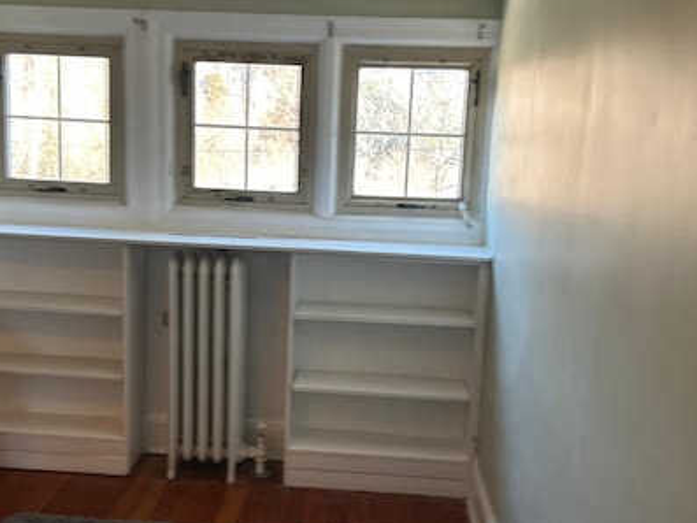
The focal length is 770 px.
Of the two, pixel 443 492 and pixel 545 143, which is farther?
pixel 443 492

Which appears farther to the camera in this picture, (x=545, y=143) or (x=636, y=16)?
(x=545, y=143)

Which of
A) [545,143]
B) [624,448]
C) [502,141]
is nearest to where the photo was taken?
[624,448]

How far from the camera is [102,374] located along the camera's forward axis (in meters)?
3.16

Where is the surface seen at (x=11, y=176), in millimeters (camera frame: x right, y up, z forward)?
(-1495, 378, 3325)

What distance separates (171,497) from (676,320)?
94.8 inches

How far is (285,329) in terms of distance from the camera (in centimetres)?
334

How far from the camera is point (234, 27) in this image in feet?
10.3

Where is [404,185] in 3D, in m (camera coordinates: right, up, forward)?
(0.24, 0.33, 3.32)

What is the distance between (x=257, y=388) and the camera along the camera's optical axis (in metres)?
3.40

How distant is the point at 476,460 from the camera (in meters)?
3.08

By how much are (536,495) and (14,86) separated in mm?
2702

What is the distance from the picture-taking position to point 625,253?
1.37 metres

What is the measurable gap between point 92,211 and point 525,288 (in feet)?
6.41

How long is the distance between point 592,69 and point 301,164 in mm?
1809

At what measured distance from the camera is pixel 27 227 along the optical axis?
3207mm

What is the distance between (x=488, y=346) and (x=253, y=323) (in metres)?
1.02

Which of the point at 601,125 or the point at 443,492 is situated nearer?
the point at 601,125

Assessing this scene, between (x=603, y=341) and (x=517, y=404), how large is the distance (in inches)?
35.7

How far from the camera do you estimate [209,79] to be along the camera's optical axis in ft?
10.7

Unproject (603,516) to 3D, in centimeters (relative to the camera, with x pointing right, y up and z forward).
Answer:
(46, -47, 143)

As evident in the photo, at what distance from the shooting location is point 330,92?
10.5 ft

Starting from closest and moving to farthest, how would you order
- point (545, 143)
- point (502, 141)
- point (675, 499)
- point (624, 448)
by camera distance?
point (675, 499), point (624, 448), point (545, 143), point (502, 141)
